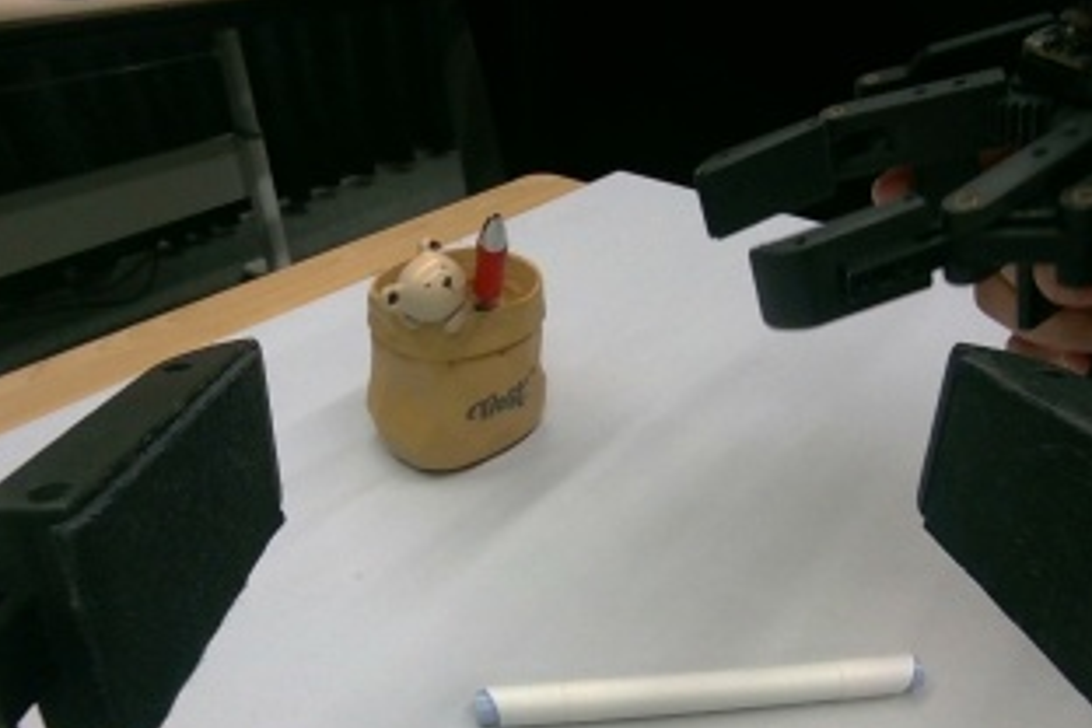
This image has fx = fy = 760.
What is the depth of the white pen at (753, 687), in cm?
24.6
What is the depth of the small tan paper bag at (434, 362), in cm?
33.5
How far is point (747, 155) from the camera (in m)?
0.225
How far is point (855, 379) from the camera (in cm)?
40.4
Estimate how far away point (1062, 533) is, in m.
0.079
